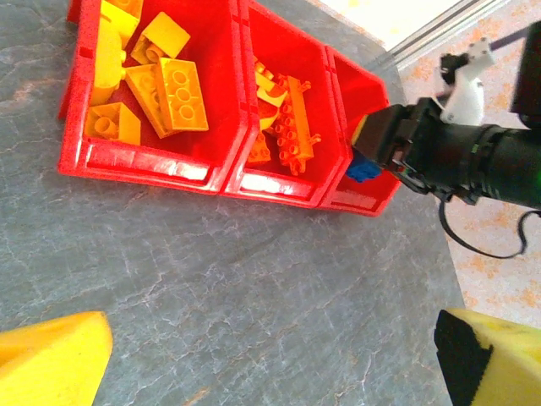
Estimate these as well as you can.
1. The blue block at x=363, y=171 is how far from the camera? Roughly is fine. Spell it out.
Thirty-six centimetres.
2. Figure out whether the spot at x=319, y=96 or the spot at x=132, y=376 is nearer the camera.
The spot at x=132, y=376.
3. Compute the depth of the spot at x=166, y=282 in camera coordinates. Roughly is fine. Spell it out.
Twenty-six centimetres.
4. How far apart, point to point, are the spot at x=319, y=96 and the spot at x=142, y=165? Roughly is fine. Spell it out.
Twenty-one centimetres.
